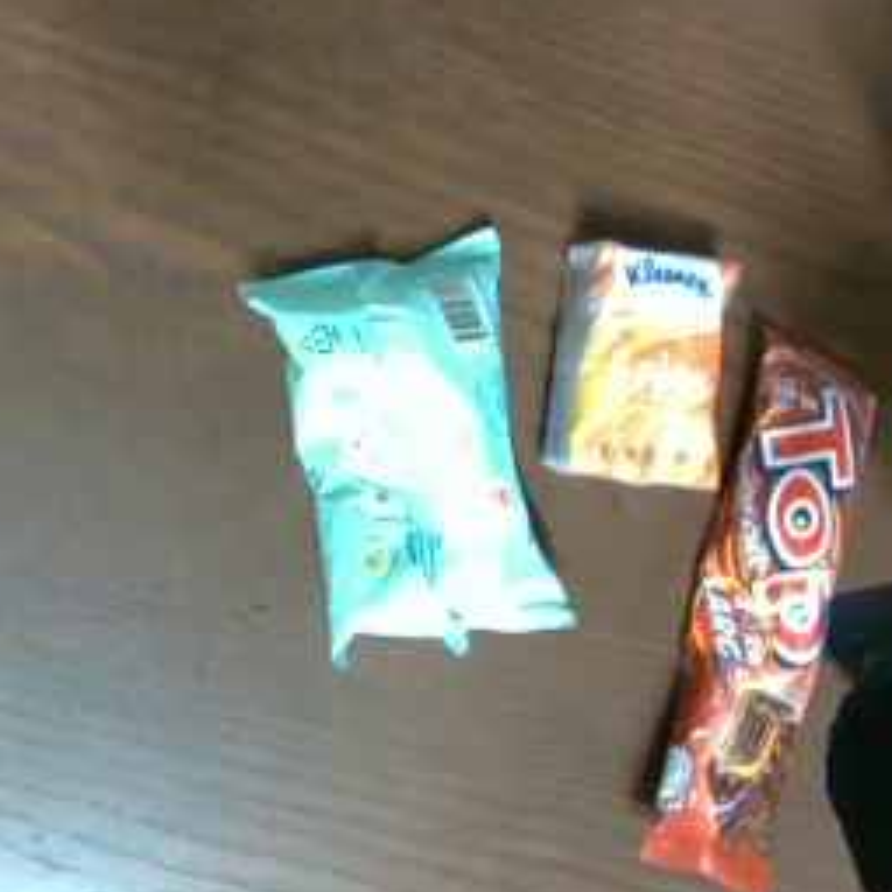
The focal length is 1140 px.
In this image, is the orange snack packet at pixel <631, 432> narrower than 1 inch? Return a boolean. False
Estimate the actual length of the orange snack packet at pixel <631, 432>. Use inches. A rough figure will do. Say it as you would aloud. Three inches.
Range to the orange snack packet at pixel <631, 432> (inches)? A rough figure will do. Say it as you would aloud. Fourteen inches.
